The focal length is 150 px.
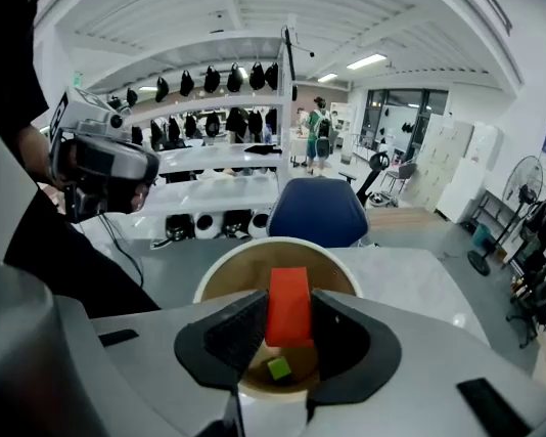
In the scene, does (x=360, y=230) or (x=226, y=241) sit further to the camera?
(x=226, y=241)

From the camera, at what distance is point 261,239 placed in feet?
0.698

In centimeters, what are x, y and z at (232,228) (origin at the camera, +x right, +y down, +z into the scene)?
(-40.8, 10.3, 154.6)

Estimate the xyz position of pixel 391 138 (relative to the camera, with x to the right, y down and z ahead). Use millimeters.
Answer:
(3133, -2169, 3177)

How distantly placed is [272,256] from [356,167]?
477.1 cm

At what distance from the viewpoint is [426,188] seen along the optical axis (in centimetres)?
211.7

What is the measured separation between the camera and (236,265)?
20.5 centimetres

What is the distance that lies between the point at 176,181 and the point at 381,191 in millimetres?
3565

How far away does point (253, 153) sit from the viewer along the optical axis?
1.219 meters

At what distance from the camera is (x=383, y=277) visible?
1.113 feet

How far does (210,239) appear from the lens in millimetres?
1482

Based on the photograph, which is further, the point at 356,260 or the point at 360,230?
the point at 360,230

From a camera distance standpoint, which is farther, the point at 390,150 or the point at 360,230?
the point at 390,150

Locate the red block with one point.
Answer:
[288,307]

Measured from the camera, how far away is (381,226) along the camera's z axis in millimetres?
1742

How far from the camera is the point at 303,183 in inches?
24.91

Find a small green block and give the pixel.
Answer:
(279, 368)

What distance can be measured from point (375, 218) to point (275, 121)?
1854 mm

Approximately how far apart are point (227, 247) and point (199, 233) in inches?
13.39
